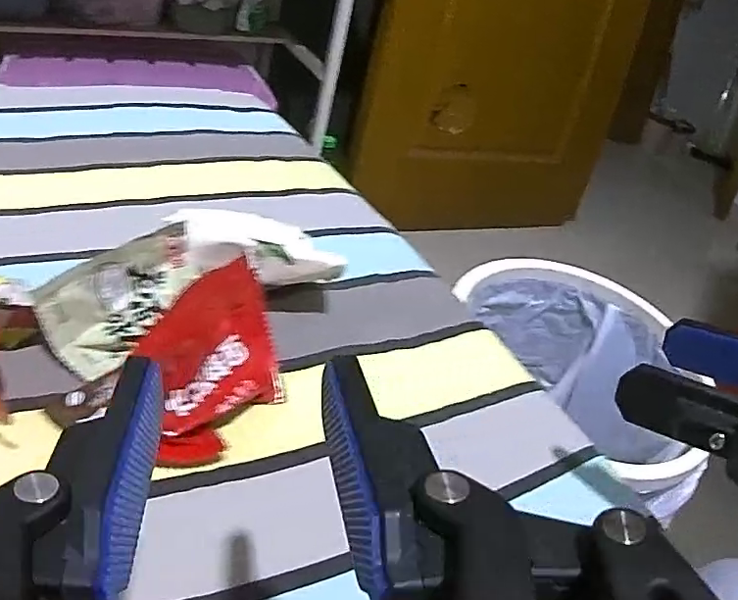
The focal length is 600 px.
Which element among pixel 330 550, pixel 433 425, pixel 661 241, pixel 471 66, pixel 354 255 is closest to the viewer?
pixel 330 550

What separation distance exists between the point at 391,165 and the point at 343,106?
0.171 meters

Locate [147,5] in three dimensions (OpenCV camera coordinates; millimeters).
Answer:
(-445, -608, 1078)

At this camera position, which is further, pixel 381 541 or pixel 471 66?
pixel 471 66

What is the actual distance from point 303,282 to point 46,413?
0.144 meters

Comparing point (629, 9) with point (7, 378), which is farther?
point (629, 9)

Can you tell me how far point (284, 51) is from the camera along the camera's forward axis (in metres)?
1.310

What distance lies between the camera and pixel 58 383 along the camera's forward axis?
0.234 meters

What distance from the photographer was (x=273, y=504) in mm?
224

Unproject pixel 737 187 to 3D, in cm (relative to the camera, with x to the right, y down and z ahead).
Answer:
(168.7, -42.0, 231.6)

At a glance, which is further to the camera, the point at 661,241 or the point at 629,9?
the point at 661,241

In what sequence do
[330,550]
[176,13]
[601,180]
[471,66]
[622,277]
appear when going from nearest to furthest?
[330,550] < [176,13] < [471,66] < [622,277] < [601,180]

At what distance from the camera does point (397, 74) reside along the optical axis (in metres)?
1.195

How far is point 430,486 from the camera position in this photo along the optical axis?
8.4 cm

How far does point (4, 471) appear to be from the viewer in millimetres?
193

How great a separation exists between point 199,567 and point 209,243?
0.500ft

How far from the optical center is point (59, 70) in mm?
983

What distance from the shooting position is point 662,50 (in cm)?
266.1

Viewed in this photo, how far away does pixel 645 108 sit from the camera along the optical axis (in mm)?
2823

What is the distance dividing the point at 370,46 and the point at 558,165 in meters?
0.695

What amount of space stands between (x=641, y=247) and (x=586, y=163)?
1.271 ft

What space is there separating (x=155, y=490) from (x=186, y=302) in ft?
0.245

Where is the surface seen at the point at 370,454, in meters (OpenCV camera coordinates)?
(0.001, 0.025, 0.094)
